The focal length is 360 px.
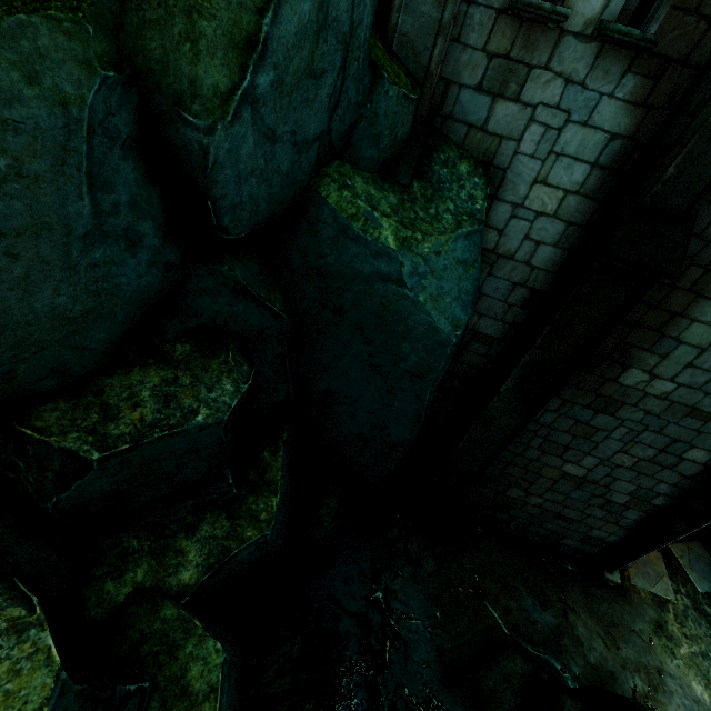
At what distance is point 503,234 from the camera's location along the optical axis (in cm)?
493

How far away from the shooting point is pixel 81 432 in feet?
7.94

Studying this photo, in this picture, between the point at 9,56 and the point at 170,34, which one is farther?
the point at 170,34

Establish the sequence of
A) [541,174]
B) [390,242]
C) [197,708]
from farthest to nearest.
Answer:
[541,174] > [390,242] > [197,708]

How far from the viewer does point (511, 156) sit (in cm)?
440

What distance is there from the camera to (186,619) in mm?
2752

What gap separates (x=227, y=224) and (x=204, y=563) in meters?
2.78

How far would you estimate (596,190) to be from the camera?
14.4 feet

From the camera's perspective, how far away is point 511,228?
4.87m

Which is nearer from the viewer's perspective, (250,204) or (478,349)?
(250,204)

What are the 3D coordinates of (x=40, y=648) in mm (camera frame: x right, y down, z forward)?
(-1530, 1422, 1727)

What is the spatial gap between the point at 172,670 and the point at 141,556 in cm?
86

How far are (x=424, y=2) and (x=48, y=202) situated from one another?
3.72m

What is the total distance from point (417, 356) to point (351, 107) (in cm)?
262

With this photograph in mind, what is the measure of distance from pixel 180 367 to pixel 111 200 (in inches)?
50.7

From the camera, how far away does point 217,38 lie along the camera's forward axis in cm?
196

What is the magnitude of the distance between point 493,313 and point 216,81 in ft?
15.7

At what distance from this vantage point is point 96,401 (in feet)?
8.41

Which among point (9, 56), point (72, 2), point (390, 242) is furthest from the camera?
point (390, 242)

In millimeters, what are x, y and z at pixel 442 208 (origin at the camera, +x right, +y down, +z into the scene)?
(1011, -1706, 4121)

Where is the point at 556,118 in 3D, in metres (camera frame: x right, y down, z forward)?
(2.30, -2.72, 4.08)

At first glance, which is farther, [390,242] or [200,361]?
[390,242]

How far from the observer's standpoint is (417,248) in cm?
373
